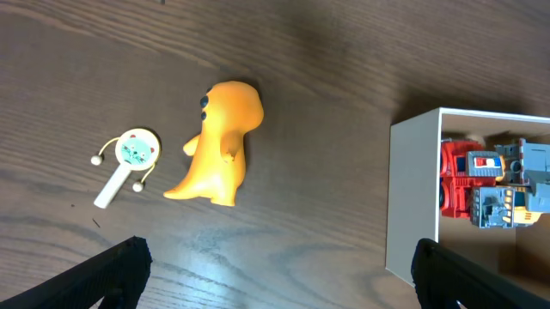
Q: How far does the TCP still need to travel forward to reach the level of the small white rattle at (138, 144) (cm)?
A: That'd be 23.3 cm.
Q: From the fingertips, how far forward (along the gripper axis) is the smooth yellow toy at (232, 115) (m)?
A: The smooth yellow toy at (232, 115) is 0.211 m ahead.
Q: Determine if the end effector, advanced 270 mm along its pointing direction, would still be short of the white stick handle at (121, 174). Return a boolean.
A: False
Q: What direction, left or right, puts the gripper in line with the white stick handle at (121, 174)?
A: Left!
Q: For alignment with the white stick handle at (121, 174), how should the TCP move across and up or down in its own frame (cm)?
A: The alignment correction needed for the white stick handle at (121, 174) in gripper coordinates is 18.4 cm to the left and 9.3 cm down.
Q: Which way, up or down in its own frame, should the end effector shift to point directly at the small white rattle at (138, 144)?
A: For pointing at the small white rattle at (138, 144), the required vertical shift in the gripper frame is down.
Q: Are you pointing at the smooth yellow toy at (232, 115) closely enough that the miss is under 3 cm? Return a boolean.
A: False
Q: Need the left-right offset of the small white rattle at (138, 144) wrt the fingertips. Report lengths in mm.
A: My estimate is 166 mm to the left.
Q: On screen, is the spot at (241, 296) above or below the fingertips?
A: The spot at (241, 296) appears below the fingertips in the photo.
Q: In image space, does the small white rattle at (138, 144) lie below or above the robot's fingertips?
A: In the picture, the small white rattle at (138, 144) is above the robot's fingertips.
